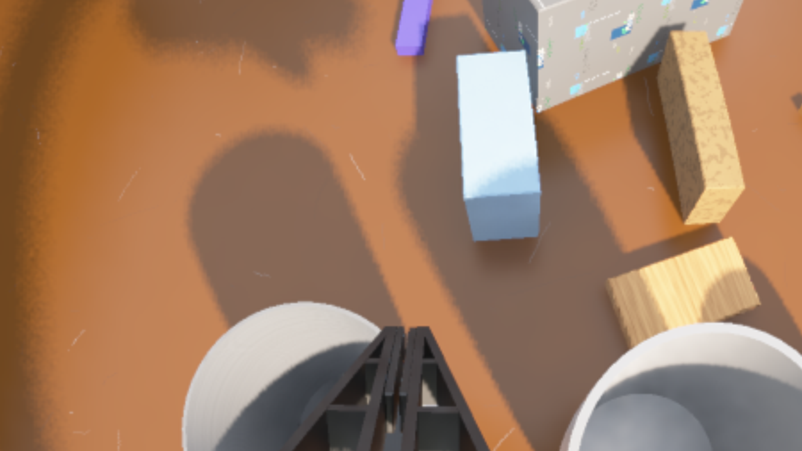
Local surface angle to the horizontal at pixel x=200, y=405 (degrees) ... 89
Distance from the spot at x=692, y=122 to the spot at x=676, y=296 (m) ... 0.09
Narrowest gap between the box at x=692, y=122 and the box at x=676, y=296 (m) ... 0.01
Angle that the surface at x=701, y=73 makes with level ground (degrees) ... 0
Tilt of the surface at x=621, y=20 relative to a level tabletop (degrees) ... 90
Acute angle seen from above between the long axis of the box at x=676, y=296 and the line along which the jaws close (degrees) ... 17
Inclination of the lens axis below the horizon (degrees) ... 66
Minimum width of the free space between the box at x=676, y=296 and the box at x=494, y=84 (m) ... 0.04
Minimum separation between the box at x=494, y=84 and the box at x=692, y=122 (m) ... 0.08
